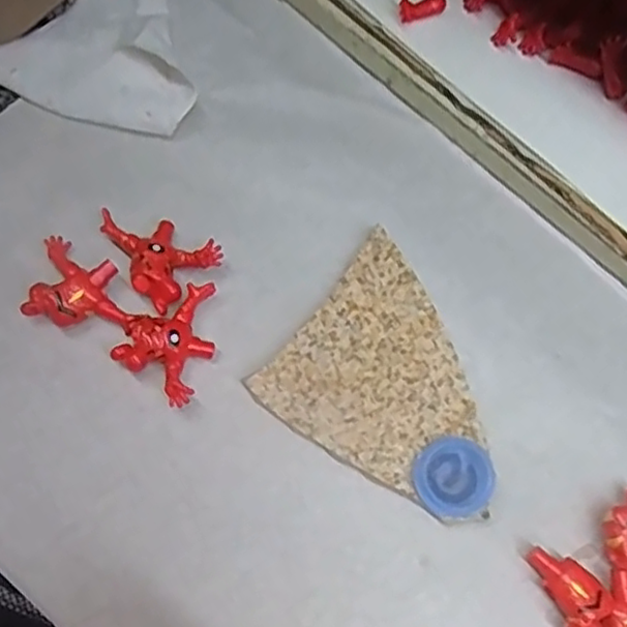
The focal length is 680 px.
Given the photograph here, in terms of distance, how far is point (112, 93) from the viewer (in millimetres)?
286

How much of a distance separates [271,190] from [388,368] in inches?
3.53

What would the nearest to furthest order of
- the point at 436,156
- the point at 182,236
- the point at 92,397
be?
the point at 92,397 < the point at 182,236 < the point at 436,156

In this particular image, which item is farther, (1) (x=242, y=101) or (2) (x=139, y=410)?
(1) (x=242, y=101)

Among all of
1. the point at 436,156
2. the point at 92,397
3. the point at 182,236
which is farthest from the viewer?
the point at 436,156

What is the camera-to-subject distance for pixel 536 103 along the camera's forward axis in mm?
312

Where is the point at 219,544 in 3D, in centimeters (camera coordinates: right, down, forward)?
(-3.4, 8.6, 24.3)

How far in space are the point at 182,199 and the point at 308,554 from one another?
0.496ft

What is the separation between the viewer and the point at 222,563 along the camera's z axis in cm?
24.1

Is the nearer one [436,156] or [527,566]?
[527,566]

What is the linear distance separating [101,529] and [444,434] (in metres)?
0.135

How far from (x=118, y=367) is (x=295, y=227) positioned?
94mm

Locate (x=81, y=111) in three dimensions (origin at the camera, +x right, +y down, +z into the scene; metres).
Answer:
(-0.096, -0.083, 0.285)

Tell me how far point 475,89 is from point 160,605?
0.799 feet

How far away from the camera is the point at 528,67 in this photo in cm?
31.4

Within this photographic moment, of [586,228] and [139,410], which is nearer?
[139,410]

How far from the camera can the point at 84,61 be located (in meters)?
0.287

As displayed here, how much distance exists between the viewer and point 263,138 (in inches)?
11.81

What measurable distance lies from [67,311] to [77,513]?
0.077 meters

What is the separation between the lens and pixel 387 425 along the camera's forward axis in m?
0.264

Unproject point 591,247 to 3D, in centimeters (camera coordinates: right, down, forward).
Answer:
(11.2, -2.5, 30.1)

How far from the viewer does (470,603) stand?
25.2 cm

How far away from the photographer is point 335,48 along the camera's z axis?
1.041 ft
